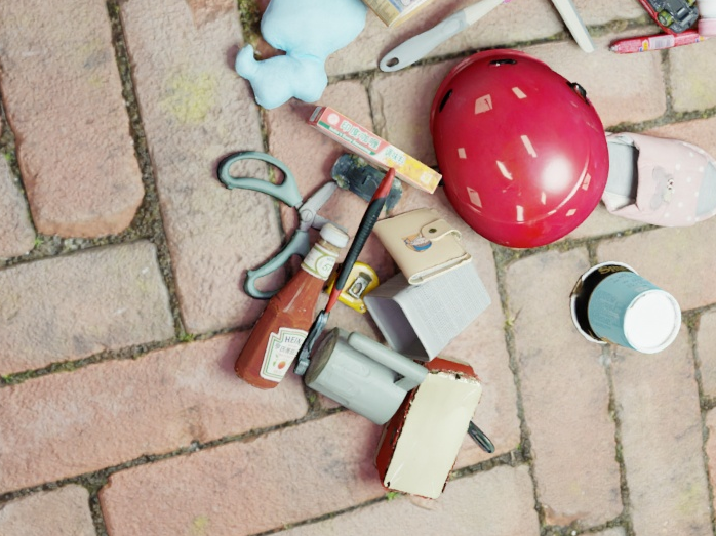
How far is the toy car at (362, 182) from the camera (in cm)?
111.7
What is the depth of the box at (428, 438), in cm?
115.0
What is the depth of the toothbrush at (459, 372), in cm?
120.0
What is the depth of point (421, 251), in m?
1.10
